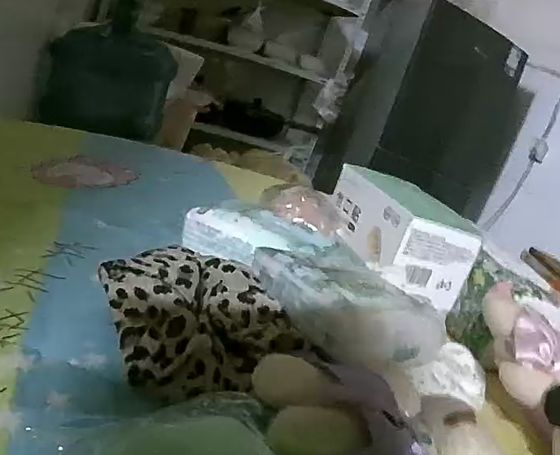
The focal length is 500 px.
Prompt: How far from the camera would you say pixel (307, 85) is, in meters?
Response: 2.306 meters

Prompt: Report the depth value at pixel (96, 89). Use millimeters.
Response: 929 millimeters

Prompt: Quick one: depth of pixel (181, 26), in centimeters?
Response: 199.0 centimeters

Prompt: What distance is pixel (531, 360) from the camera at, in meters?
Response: 0.204 meters

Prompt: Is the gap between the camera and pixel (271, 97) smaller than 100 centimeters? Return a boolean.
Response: False

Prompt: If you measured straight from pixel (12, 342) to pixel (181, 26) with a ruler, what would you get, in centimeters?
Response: 206.7 centimeters

